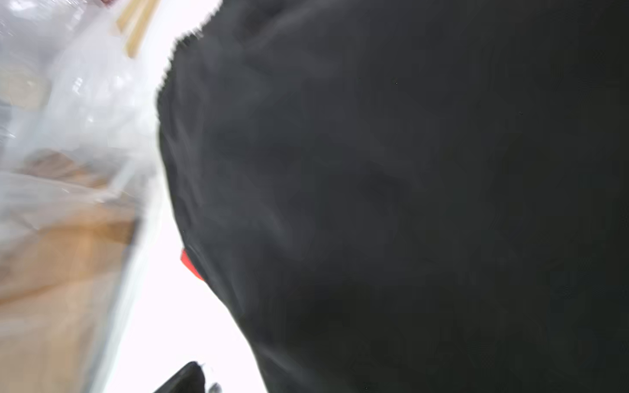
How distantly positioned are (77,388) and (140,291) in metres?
0.106

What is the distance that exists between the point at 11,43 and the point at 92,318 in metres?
0.552

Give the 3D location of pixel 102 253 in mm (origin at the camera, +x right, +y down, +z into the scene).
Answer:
(-195, 50, 291)

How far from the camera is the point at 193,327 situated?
0.254m

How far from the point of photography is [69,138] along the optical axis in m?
0.469

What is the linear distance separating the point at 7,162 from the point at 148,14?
16.33 inches

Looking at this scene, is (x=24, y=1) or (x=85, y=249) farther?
(x=24, y=1)

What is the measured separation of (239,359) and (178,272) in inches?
3.97

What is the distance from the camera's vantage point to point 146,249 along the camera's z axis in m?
0.313

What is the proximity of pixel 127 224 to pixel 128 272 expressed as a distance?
0.050 metres

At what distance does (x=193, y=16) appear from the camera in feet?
1.165

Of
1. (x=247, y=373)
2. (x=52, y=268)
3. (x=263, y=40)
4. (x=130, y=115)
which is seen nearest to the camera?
(x=263, y=40)

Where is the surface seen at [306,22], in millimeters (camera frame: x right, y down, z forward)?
(-2, -54, 100)

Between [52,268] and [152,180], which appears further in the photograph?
[152,180]

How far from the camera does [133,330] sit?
297 mm

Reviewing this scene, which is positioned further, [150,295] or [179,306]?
[150,295]

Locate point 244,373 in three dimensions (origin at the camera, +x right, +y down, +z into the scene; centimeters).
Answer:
(-5.0, 12.2, 21.5)

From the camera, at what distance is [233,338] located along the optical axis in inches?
8.96

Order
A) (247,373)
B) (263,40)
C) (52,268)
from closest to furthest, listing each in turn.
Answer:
(263,40)
(247,373)
(52,268)

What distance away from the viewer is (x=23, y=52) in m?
0.596

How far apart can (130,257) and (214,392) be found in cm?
16.6

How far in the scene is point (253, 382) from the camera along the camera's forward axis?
210mm

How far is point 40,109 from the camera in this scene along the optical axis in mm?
551
